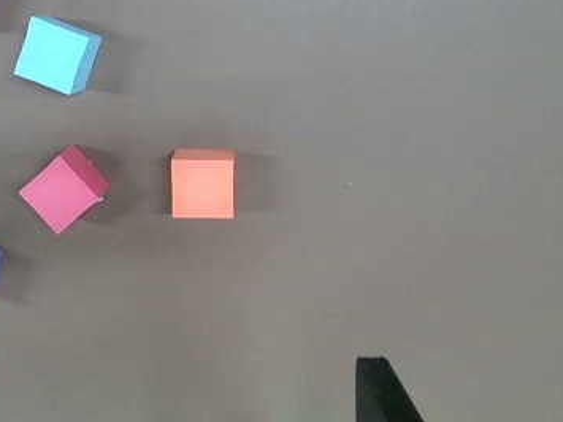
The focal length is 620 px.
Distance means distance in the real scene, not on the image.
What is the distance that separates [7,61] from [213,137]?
0.233m

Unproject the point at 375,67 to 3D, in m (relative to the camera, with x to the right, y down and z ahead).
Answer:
(0.097, -0.150, 0.641)

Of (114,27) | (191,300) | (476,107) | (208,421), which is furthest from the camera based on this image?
(208,421)

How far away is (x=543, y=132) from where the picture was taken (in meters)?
0.675

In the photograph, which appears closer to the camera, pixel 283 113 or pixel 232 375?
pixel 283 113

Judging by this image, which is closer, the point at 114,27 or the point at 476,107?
the point at 114,27

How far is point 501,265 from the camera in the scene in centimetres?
71.7

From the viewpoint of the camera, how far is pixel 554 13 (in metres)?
0.638

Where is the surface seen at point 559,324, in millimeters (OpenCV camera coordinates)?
(311, 125, 743)

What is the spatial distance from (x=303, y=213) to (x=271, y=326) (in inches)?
5.44

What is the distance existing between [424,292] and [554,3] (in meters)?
0.335

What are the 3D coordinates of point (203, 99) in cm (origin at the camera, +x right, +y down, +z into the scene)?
(-8.2, -11.8, 63.8)

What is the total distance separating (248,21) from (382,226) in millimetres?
266

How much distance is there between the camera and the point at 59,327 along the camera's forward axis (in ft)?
2.308

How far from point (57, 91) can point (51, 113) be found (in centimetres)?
2.5

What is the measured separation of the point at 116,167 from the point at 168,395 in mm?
281

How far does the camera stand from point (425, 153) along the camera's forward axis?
0.672m

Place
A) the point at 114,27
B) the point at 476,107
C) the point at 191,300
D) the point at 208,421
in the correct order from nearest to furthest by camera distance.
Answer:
the point at 114,27 → the point at 476,107 → the point at 191,300 → the point at 208,421

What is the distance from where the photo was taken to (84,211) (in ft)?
2.167

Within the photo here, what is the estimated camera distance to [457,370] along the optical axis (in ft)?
2.470

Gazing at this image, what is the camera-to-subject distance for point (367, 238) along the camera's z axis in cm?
69.7

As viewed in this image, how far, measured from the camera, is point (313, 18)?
2.039ft

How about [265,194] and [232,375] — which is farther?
[232,375]
